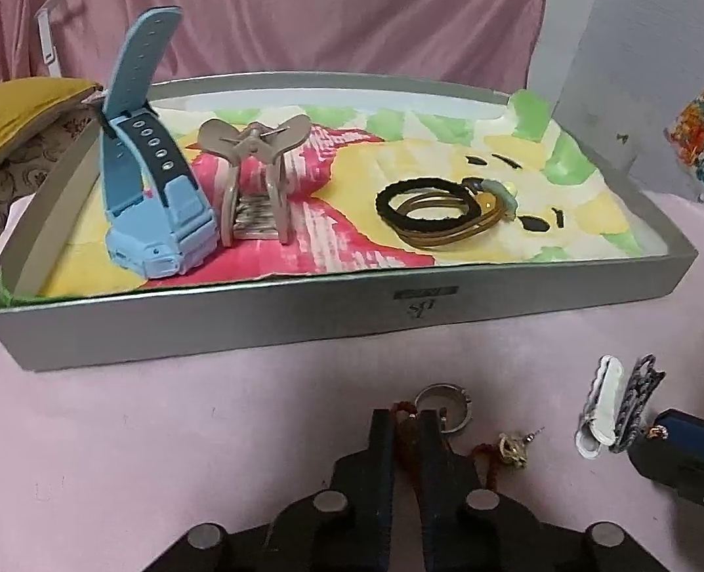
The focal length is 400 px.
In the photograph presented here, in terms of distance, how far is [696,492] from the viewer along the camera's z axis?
0.089m

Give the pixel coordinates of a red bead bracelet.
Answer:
[407,454]

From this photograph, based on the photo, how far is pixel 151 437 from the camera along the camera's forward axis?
0.379 ft

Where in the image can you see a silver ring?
[444, 405]

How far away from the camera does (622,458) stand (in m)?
0.122

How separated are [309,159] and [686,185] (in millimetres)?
1090

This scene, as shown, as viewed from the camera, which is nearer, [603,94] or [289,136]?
[289,136]

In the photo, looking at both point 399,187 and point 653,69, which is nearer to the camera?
point 399,187

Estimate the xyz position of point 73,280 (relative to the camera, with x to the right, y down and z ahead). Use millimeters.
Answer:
(-127, -6, 151)

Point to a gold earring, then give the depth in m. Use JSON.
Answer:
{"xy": [512, 449], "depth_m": 0.120}

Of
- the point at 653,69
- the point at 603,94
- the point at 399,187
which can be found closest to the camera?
the point at 399,187

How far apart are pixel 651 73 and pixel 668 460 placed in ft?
4.186

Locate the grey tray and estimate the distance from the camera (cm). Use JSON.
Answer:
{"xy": [344, 317], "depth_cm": 13.7}

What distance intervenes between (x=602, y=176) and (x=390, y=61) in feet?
3.494

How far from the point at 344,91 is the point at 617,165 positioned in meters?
1.143

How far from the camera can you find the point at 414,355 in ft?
0.488

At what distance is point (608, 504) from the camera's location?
109 millimetres

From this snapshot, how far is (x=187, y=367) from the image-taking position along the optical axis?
0.444 ft

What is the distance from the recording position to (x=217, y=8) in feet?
3.033

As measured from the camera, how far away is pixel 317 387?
13.5 cm

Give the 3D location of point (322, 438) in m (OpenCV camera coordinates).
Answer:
(-0.010, 0.048, 0.122)

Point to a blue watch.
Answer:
(154,205)
